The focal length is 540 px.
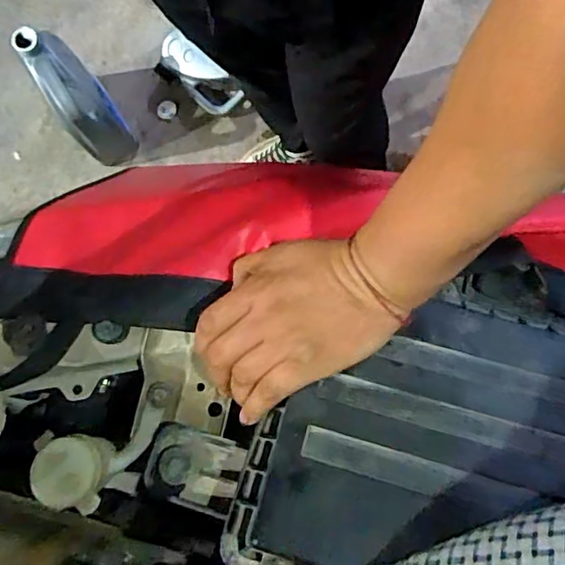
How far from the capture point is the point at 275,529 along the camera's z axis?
313 millimetres

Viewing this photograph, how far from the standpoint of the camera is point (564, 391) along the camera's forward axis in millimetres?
357

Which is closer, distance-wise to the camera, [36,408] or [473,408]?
[473,408]

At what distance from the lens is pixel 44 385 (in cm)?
39.4

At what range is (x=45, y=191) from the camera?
1.31 meters

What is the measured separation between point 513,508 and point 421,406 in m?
0.07

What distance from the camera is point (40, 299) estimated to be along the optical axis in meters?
0.40

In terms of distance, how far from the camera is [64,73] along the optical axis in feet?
3.50

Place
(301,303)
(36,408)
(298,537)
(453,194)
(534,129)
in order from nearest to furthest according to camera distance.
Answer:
(534,129), (453,194), (298,537), (301,303), (36,408)

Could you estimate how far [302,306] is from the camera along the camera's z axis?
0.35 m

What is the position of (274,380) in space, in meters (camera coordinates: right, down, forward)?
(-0.004, 0.060, 0.347)

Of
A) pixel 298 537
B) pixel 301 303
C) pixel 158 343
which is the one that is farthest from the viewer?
pixel 158 343

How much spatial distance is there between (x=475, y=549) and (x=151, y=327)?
24.6 cm

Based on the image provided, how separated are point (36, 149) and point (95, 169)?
0.524 ft

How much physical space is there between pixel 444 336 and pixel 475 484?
3.72 inches

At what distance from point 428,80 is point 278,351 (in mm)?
1088

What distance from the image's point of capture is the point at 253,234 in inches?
16.20

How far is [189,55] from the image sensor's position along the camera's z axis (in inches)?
47.12

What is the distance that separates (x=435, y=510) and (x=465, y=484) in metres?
0.03

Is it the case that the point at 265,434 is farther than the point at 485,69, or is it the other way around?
the point at 265,434

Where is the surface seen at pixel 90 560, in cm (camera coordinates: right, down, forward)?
(-11.9, 17.2, 36.2)

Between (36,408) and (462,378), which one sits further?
(36,408)

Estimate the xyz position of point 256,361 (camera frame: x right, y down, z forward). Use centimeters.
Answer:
(-1.5, 4.9, 35.1)
